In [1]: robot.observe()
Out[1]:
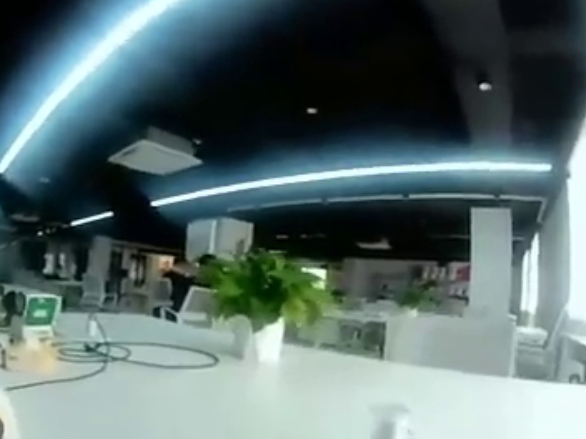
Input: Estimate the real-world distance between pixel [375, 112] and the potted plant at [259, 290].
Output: 263 cm
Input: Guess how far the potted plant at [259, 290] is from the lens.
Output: 88 cm
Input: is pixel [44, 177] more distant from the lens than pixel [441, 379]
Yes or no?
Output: yes
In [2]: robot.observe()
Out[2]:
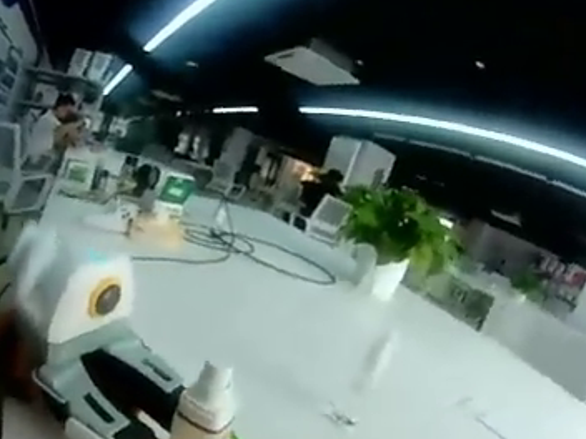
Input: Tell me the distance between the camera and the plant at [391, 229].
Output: 89 cm
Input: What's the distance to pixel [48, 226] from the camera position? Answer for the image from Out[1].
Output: 446 cm
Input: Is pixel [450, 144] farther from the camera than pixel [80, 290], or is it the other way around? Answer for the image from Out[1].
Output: pixel [80, 290]
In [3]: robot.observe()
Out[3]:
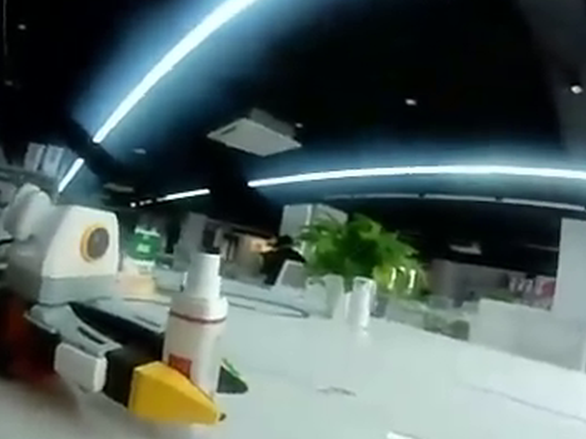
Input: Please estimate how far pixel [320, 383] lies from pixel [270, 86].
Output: 340 cm
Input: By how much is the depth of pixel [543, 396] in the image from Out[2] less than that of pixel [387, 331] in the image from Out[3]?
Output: 33 cm
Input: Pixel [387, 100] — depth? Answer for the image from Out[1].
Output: 288 cm
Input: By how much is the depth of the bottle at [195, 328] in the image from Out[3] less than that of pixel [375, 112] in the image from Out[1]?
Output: 290 cm
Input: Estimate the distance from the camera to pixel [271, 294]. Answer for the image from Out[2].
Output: 66 cm
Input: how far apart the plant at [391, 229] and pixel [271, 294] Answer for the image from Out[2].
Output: 39 cm
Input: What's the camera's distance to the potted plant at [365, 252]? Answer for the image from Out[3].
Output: 94 cm
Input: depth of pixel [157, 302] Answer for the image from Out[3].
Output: 70 cm
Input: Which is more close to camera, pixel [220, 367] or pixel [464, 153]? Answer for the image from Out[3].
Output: pixel [220, 367]
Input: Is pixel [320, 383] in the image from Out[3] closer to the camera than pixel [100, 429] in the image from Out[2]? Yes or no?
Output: no
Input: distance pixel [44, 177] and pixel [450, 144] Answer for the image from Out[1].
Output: 518 cm
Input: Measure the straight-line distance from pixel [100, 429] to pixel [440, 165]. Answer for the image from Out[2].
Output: 547 cm
